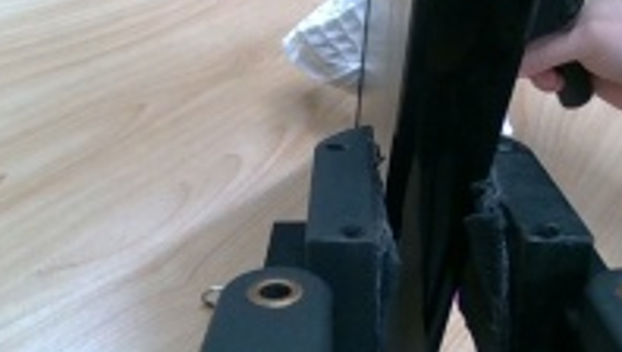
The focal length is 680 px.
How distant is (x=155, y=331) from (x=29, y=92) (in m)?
0.17

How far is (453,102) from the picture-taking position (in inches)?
3.20

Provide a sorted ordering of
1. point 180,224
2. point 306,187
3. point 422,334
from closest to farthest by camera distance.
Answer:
point 422,334, point 180,224, point 306,187

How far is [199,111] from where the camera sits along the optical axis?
439mm

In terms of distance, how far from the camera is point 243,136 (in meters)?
0.44

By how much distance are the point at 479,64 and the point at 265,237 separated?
0.32m

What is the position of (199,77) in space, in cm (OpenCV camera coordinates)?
(-7.4, -6.6, 46.1)

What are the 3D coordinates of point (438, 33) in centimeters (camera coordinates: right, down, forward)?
(1.5, -1.6, 7.7)

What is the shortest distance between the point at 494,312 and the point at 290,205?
330 millimetres

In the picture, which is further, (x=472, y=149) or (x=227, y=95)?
(x=227, y=95)

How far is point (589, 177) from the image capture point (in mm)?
542

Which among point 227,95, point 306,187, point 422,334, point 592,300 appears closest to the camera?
point 592,300

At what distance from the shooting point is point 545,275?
0.08 m

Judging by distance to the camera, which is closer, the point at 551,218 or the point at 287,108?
the point at 551,218

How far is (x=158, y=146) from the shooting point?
40.6cm

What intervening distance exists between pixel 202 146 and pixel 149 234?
0.08 metres

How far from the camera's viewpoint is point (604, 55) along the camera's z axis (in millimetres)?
428

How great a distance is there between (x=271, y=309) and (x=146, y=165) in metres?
0.33

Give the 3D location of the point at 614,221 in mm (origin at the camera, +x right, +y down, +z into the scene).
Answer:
(235, 35, 515)

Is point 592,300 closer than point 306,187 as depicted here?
Yes

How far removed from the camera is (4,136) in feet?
1.22

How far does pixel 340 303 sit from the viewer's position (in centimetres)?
8.1

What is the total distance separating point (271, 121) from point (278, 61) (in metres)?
0.07
